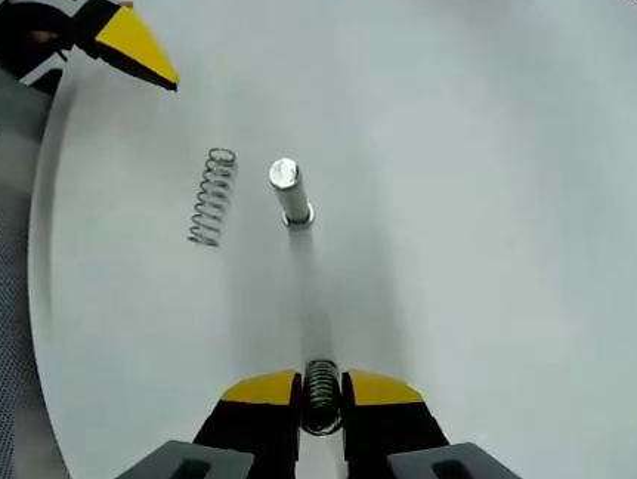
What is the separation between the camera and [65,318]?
0.147m

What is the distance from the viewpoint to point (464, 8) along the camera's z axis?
0.192m

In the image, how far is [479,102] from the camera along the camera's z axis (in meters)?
0.171

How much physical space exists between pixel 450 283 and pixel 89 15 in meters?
0.215

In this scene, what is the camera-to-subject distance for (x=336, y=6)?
0.189 metres

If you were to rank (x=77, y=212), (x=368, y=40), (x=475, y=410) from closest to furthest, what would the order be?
(x=475, y=410) < (x=77, y=212) < (x=368, y=40)

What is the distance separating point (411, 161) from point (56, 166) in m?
0.244

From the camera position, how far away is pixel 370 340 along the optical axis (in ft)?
0.471

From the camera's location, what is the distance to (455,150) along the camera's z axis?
0.163 m

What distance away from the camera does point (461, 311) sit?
14.6 centimetres

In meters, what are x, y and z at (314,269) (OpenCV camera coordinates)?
(-0.002, 0.015, 0.151)

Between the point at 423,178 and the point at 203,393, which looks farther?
the point at 423,178

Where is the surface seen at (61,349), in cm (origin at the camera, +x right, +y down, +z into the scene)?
(-16.5, 7.2, 14.2)

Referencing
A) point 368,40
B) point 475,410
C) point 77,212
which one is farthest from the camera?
point 368,40

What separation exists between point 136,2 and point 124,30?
0.691 feet

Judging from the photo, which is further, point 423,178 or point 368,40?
point 368,40

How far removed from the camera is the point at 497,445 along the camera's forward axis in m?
0.129

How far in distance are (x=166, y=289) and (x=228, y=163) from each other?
7.5 cm

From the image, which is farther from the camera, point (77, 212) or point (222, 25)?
point (222, 25)

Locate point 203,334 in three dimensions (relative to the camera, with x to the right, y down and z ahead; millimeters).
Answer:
(-58, 48, 145)

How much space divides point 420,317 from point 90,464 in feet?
0.764

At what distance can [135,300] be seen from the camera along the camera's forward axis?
0.149 meters

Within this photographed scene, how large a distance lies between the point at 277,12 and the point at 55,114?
202 mm
